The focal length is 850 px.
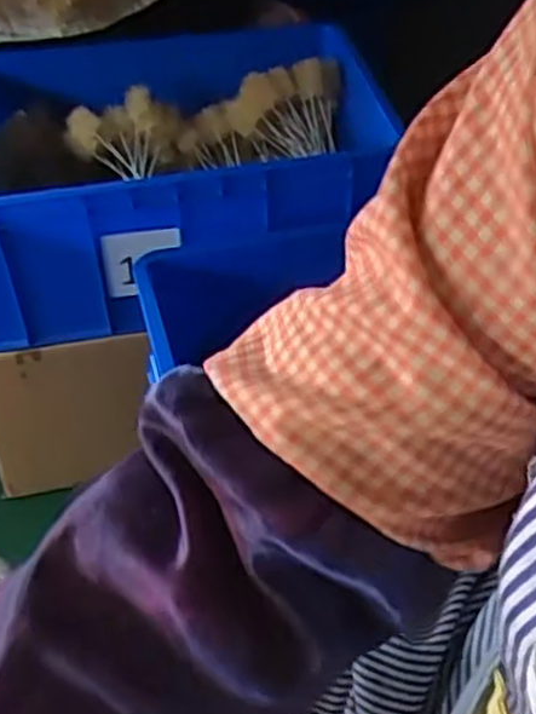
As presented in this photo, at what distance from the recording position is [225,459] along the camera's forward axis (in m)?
0.268

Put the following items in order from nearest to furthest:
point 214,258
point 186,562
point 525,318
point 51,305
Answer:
point 525,318 → point 186,562 → point 214,258 → point 51,305

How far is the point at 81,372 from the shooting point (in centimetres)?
123.6

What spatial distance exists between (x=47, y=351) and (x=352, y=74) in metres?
0.684

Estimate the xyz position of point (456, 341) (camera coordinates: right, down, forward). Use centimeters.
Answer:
(5.4, -0.4, 24.5)

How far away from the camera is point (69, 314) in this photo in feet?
3.906

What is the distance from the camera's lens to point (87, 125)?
4.227 feet

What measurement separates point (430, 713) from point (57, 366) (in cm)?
86.7

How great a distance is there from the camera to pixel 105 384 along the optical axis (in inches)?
49.76

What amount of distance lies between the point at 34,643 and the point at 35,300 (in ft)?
3.075

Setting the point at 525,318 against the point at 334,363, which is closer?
the point at 525,318

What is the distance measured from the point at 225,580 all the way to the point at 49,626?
2.24 inches

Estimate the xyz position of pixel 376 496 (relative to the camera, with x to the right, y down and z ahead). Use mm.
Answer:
(34, 44, 267)

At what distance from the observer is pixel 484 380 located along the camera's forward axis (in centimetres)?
25.0

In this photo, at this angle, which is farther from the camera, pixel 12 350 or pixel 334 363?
pixel 12 350

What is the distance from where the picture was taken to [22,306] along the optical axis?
1.153 metres

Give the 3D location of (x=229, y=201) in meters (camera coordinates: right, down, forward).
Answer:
(-0.050, -0.201, 1.102)

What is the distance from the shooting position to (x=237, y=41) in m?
1.403

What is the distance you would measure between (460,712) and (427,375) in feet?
0.817

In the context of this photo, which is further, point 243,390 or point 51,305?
point 51,305

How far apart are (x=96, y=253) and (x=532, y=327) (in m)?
0.930

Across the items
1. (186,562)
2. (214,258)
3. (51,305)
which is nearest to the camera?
(186,562)

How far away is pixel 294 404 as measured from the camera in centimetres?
26.5
